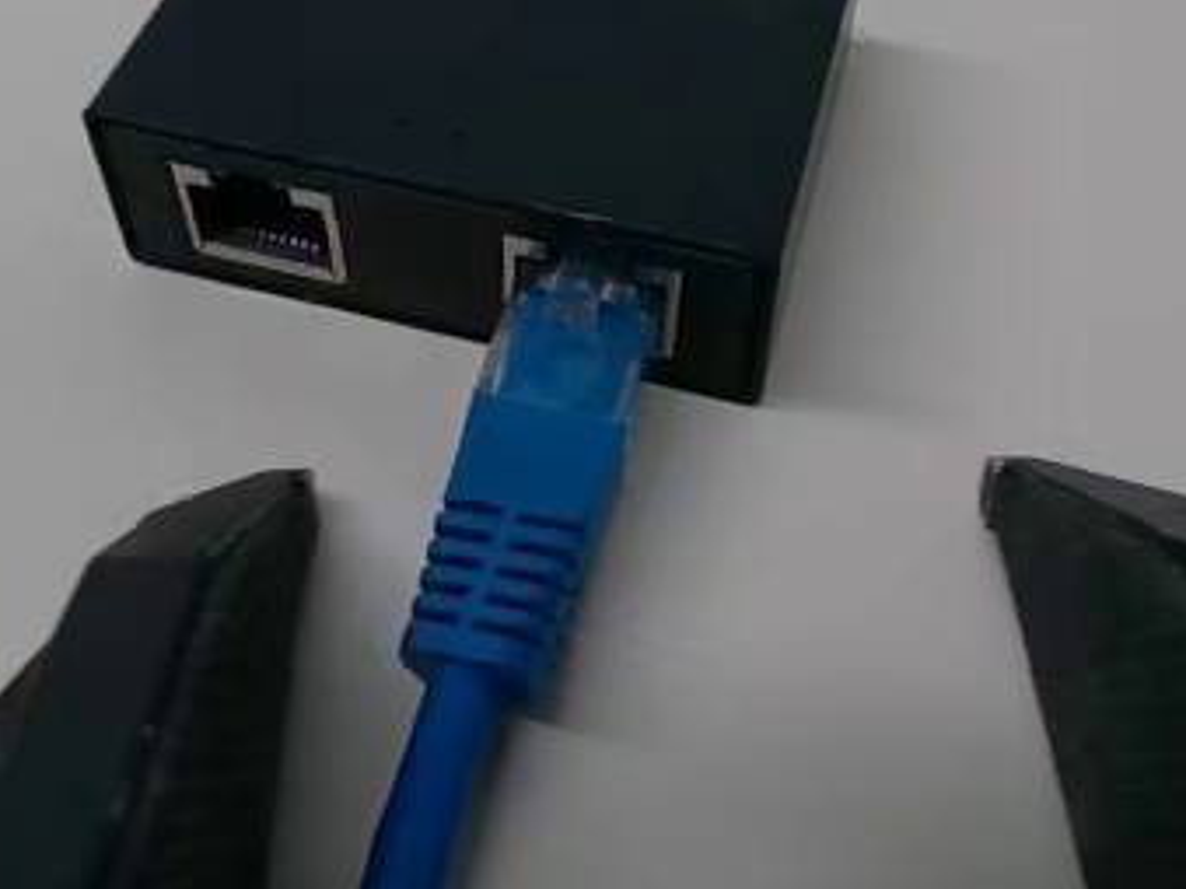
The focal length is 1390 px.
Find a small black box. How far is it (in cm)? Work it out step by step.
Position in the image: (446, 57)
Opposite edges: (165, 0), (815, 151)
Span in the image = sqrt((815 - 165)^2 + (151 - 0)^2) = 667 px
Physical span: about 5.5 cm
Depth = focal length * physical span / span in the image = 1390 * 5.5 / 667 = 11.5 cm
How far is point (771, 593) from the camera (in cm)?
10.5
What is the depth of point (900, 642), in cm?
10.2
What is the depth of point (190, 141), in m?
0.106
